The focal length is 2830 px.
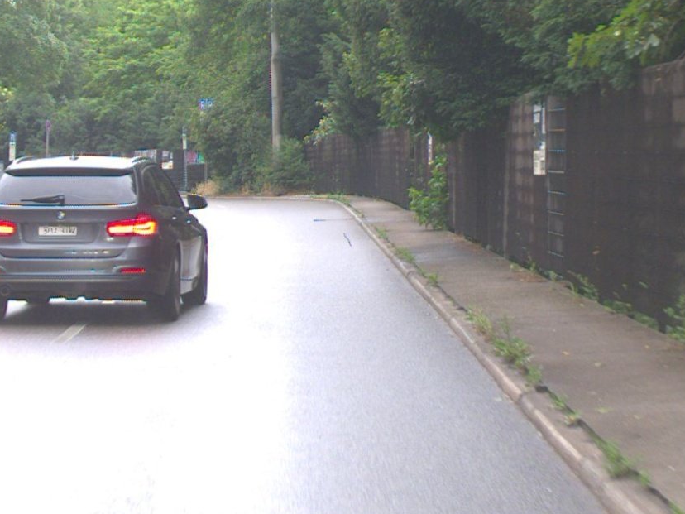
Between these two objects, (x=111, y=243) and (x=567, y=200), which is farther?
(x=567, y=200)

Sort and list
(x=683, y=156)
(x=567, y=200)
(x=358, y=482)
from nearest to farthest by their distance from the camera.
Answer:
(x=358, y=482) < (x=683, y=156) < (x=567, y=200)

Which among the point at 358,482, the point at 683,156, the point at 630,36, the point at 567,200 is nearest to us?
the point at 358,482

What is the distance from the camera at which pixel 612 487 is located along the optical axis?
486 inches

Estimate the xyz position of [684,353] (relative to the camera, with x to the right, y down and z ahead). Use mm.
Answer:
(2205, 614, 18341)

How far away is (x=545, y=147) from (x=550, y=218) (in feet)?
4.30

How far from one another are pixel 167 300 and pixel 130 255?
2.17ft

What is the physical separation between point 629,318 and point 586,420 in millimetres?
7360

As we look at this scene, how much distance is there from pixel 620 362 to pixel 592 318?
14.7 feet

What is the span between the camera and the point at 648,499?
11.4 m

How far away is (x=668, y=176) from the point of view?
70.2 feet

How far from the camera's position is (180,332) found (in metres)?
23.1

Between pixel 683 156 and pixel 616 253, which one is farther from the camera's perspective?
pixel 616 253

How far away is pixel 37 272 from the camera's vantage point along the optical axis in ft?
76.4

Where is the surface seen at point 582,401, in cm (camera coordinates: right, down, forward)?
(130, 77, 1535)

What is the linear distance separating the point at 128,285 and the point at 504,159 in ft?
53.3

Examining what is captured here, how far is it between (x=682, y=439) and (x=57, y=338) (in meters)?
9.51

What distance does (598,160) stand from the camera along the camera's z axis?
26346 mm

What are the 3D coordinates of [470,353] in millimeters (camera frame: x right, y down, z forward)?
(922, 689, 20571)

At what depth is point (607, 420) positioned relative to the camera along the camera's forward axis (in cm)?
1437

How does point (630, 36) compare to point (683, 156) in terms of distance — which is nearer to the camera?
point (683, 156)

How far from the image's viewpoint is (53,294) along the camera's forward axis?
23.9 metres

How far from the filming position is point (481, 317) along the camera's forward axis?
2368 centimetres
